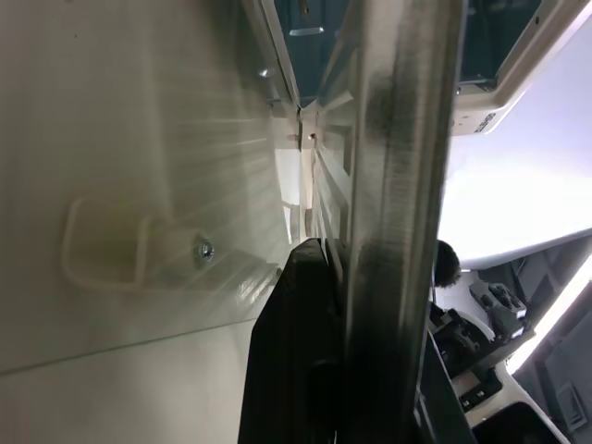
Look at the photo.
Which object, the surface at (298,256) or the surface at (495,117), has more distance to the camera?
the surface at (495,117)

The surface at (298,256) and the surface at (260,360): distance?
about 1.0 inches

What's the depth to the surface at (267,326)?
about 2.6 inches

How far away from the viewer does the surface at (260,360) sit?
about 2.4 inches

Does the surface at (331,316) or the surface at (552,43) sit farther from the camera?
the surface at (552,43)

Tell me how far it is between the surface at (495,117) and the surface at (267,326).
about 15.5 inches

